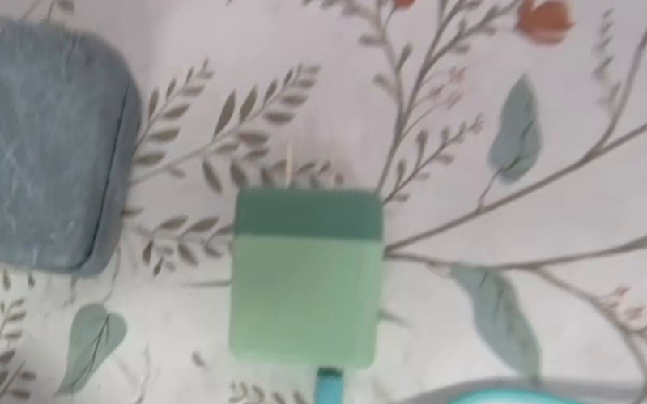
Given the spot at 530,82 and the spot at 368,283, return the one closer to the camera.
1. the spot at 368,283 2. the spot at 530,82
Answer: 1.
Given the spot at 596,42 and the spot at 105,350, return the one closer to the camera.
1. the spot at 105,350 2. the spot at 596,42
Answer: 1.
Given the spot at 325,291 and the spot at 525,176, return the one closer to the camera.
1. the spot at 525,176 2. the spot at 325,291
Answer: 2.
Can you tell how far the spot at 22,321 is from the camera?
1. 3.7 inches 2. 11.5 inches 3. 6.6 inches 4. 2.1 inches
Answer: 3.
